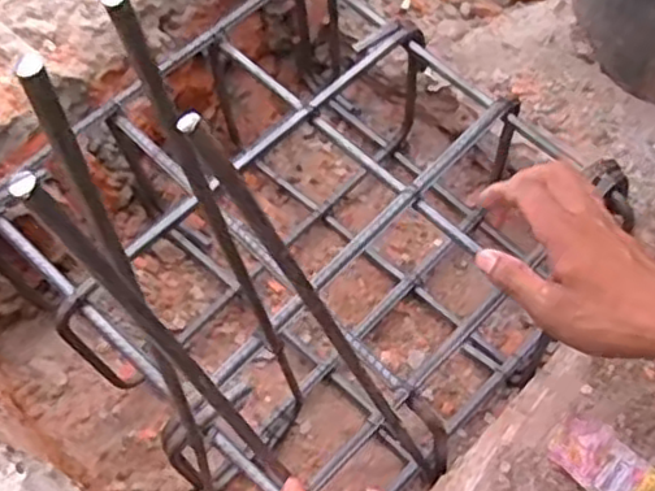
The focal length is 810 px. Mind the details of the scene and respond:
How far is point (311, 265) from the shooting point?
83.3 centimetres

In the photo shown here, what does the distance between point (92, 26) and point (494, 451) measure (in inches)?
19.42

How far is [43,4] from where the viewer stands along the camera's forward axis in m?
0.732

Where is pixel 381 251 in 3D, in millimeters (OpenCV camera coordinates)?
(58, 6, 830)

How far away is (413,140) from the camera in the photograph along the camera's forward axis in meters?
0.882

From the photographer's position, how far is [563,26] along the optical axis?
753 mm

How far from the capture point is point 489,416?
74.1 cm

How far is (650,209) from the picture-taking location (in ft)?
2.241

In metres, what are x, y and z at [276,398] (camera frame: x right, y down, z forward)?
(-0.046, 0.144, 0.767)

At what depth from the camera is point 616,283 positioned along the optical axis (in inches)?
18.00

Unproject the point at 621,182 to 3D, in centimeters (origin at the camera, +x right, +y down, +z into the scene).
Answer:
(23.6, -5.0, 62.9)

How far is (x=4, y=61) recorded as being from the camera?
0.705 m

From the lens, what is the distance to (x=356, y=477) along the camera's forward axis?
730mm

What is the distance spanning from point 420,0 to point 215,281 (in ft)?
1.197
